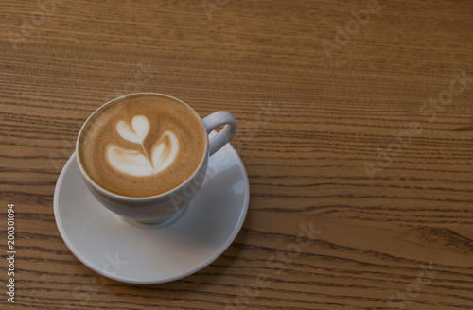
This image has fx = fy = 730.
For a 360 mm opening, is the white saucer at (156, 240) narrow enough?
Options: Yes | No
Yes
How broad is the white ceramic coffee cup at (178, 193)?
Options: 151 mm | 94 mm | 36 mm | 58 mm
94 mm
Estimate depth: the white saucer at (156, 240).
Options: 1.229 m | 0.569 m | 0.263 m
0.569 m
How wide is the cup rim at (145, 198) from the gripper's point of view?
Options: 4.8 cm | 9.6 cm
9.6 cm
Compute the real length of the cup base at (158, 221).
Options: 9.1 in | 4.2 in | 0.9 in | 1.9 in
1.9 in
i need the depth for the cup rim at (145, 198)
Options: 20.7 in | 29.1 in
20.7 in
